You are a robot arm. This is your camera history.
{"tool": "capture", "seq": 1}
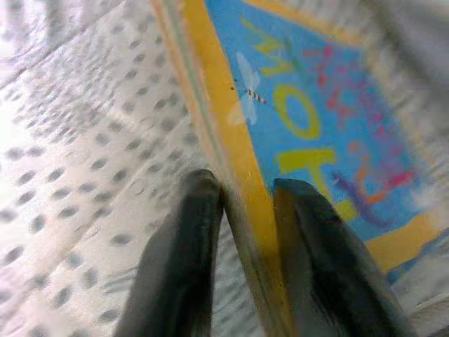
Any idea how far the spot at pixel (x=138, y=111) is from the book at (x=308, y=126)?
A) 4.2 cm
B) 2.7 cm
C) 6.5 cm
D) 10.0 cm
D)
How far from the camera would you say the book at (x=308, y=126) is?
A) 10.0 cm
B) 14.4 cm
B)
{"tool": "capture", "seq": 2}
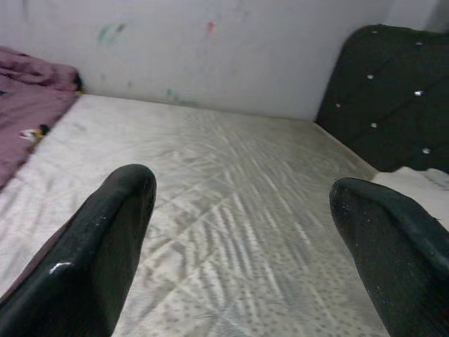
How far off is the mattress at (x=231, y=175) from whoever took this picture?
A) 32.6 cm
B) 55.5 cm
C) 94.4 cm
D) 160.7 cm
C)
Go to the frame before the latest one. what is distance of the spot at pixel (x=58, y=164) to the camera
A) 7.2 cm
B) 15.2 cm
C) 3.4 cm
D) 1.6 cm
B)
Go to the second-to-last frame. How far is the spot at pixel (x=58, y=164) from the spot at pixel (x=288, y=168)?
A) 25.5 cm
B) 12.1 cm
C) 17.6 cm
B)
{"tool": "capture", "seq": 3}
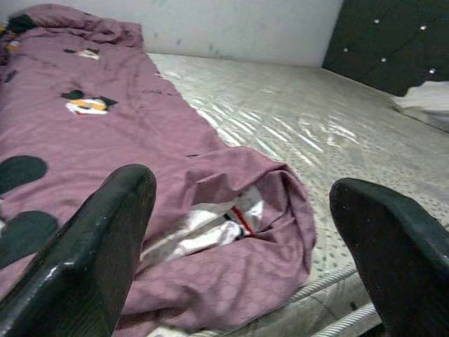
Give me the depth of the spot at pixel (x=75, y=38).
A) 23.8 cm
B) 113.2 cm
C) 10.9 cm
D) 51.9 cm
B)
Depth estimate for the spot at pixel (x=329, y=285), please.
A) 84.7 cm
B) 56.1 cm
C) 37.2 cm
C)
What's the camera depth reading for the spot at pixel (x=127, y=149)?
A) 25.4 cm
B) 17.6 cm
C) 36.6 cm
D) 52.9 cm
D)
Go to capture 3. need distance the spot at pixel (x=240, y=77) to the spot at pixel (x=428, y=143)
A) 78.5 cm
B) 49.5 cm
A)
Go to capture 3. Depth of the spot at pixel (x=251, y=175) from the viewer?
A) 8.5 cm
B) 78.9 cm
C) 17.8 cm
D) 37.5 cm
D)
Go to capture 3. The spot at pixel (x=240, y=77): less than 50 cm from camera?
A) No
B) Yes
A)
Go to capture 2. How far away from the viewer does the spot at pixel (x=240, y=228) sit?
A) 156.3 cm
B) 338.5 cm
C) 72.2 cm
C)
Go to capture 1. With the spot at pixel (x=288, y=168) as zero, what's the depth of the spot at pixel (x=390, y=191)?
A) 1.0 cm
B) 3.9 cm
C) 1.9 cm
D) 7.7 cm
B)
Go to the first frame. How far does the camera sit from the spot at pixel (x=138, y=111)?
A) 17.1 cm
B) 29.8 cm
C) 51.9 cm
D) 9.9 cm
A)
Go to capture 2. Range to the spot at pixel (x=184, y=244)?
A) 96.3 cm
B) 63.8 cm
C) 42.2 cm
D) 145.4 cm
B)
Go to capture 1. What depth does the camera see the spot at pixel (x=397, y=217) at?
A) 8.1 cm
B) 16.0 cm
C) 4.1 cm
B)
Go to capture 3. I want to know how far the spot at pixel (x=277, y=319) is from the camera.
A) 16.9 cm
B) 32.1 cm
B)
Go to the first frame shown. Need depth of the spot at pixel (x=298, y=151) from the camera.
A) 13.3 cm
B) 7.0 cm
A)
